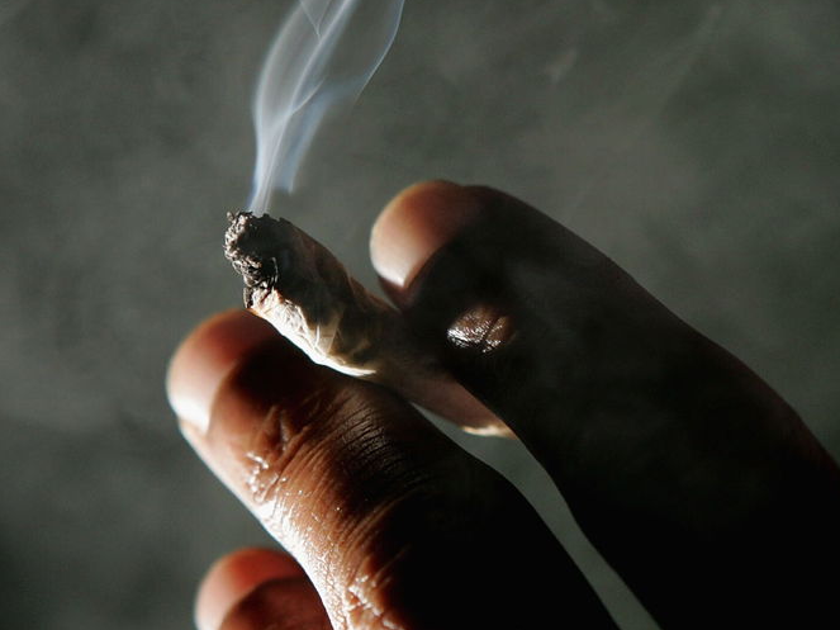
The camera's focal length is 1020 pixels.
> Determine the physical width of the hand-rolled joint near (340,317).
about 0.008 m
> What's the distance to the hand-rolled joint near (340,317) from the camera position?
about 0.096 m
